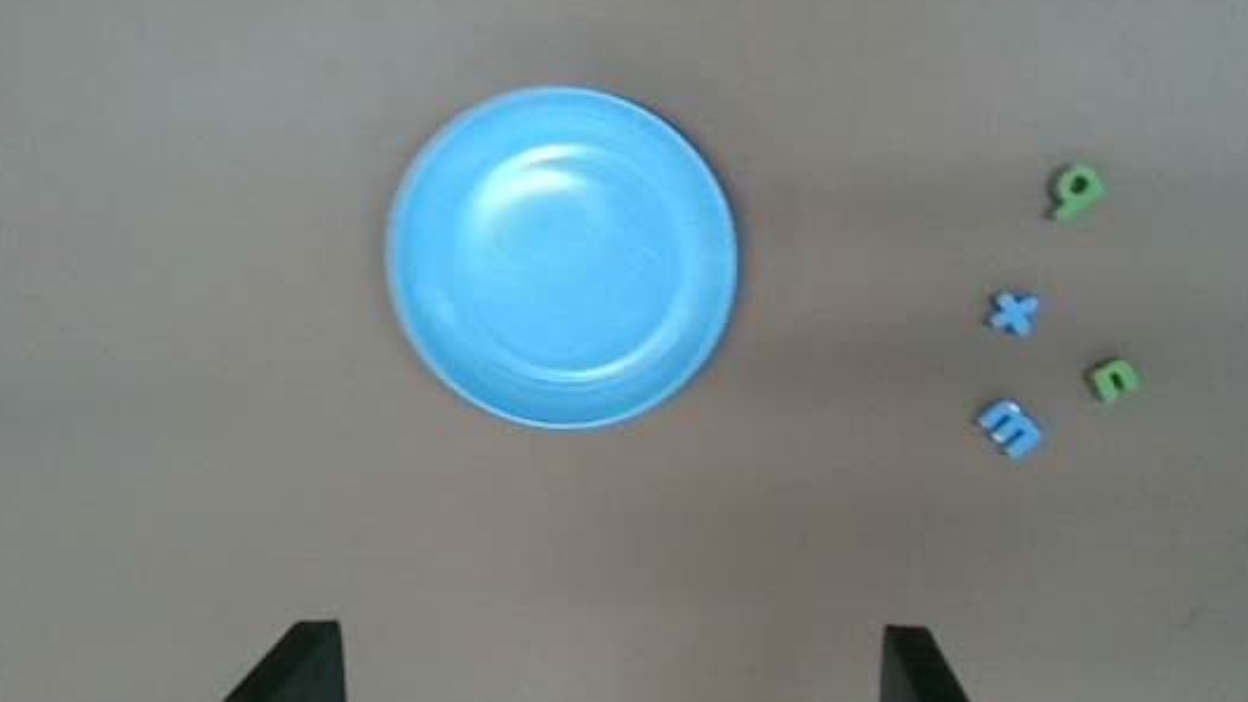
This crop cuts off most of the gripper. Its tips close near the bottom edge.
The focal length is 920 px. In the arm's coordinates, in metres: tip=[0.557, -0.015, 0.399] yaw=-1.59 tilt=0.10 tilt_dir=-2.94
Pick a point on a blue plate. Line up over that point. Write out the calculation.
Blue plate: pixel (559, 250)
Spot straight below the gripper: (638, 313)
Offset right in the image ≈ -0.046 m
Offset up in the image ≈ 0.039 m
Image right, in the arm's axes = (cos(yaw), sin(yaw)) = (cos(-1.59), sin(-1.59)) = (-0.019, -1.000)
Image up, in the arm's axes = (-sin(yaw), cos(yaw)) = (1.000, -0.019)
Move = offset right × image right + offset up × image up = -0.046 × (-0.019, -1.000) + 0.039 × (1.000, -0.019) = (0.040, 0.045) m
New position = tip + move = (0.557, -0.015) + (0.040, 0.045) = (0.597, 0.030) m
Length of the move = √(0.040² + 0.045²) = 0.060 m
Lined up before moving (within 0.02 m)? 0.060 ≥ 0.02, so no
